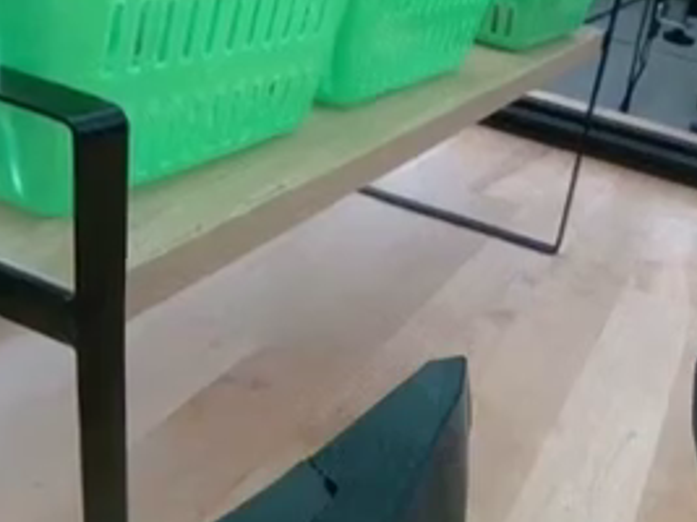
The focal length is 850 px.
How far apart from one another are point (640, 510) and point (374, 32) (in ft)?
0.697

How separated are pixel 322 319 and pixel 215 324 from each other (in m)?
0.051

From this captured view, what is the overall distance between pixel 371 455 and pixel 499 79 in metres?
0.280

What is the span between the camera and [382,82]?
0.278 m

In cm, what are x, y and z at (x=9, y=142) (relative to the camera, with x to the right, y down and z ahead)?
(-6.2, -2.2, 17.2)

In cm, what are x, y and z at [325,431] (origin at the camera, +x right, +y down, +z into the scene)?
(-0.8, 7.0, 35.6)

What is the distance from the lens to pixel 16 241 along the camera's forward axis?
17.2 cm

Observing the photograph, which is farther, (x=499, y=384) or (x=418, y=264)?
(x=418, y=264)

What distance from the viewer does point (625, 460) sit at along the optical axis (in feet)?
1.156

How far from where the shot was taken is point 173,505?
12.40 inches

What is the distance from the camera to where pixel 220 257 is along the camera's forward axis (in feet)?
0.642

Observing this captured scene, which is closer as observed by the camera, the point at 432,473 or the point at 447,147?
the point at 432,473

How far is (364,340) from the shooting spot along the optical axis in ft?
1.370

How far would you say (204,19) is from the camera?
0.183m

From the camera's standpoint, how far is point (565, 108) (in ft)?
2.415

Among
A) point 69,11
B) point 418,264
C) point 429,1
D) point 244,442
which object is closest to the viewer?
point 69,11

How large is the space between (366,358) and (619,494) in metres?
0.133
